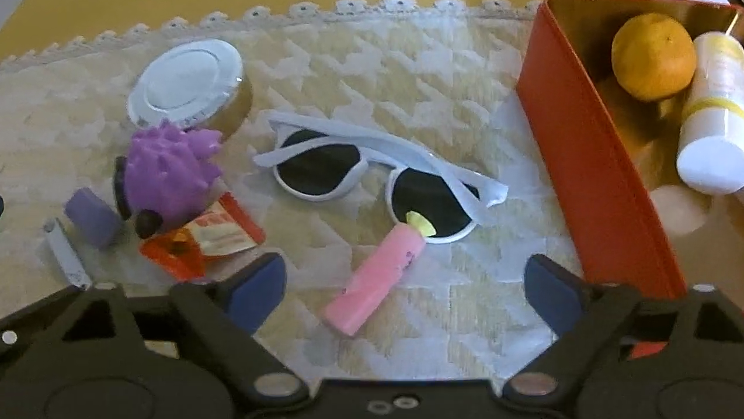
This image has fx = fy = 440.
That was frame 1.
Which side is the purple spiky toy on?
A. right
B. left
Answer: B
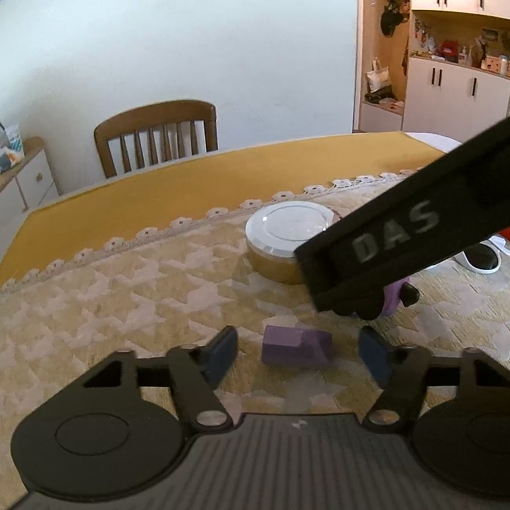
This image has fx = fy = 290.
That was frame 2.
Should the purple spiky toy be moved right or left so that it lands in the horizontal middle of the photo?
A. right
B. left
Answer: B
